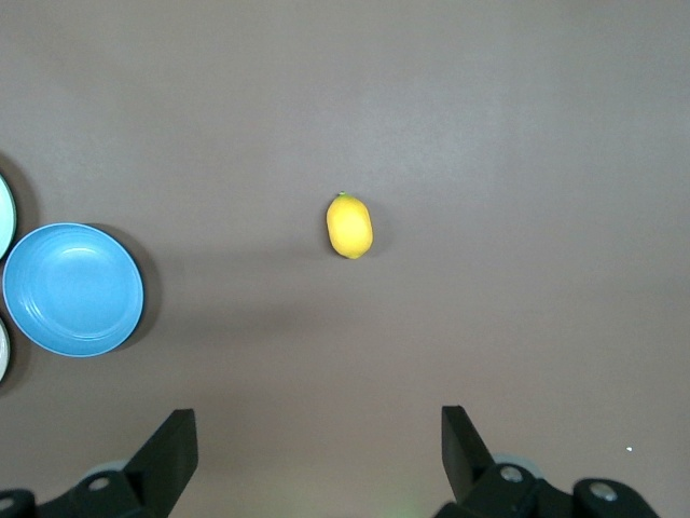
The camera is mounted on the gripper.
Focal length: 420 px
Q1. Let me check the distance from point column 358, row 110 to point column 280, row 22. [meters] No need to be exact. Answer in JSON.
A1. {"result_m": 0.16}

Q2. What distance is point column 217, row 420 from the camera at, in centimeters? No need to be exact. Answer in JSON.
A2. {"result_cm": 66}

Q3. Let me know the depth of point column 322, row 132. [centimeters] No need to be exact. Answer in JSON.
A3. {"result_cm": 59}

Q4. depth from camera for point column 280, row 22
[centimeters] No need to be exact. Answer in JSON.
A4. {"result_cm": 57}

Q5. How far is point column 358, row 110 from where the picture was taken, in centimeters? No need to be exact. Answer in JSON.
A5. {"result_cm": 59}

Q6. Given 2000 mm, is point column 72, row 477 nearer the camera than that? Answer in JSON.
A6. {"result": true}

